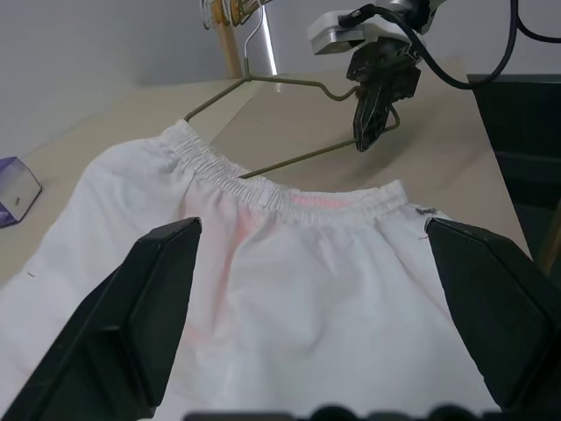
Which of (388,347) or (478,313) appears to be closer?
(478,313)

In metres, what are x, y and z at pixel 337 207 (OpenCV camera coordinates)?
(0.058, -0.003, 0.354)

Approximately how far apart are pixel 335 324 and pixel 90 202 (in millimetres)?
236

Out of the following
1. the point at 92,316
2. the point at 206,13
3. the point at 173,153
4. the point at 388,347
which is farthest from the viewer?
the point at 206,13

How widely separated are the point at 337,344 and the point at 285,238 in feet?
0.393

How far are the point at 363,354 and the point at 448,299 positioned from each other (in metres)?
0.159

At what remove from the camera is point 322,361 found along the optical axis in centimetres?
23.5

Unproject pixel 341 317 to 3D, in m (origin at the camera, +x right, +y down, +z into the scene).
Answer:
(0.046, 0.081, 0.263)

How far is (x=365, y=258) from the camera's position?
30.6cm

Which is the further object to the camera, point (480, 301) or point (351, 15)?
point (351, 15)

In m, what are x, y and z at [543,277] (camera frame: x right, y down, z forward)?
(0.051, 0.013, 0.067)

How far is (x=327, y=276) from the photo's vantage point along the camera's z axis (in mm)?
297

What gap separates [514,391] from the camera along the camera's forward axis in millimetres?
67

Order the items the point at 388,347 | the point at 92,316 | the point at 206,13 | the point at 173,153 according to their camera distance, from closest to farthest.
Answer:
the point at 92,316 → the point at 388,347 → the point at 173,153 → the point at 206,13

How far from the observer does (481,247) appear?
0.257 ft

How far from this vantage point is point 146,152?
0.334 metres

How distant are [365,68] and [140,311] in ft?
1.108

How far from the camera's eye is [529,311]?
63 mm

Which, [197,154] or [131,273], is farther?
[197,154]

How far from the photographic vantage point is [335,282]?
0.291 meters

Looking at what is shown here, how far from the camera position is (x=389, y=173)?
0.416 meters

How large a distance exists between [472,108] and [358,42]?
26.6 cm

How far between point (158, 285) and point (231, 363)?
0.651 ft
